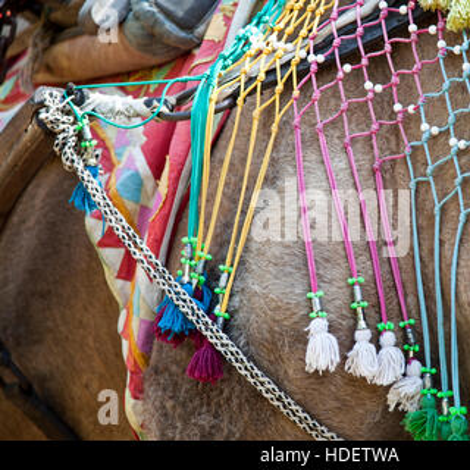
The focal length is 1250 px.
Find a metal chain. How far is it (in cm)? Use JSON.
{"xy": [162, 275], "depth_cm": 168.4}
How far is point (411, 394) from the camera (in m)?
1.604
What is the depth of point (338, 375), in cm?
162.9
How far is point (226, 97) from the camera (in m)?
1.742
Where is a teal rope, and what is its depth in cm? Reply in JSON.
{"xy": [464, 212], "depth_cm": 159.1}
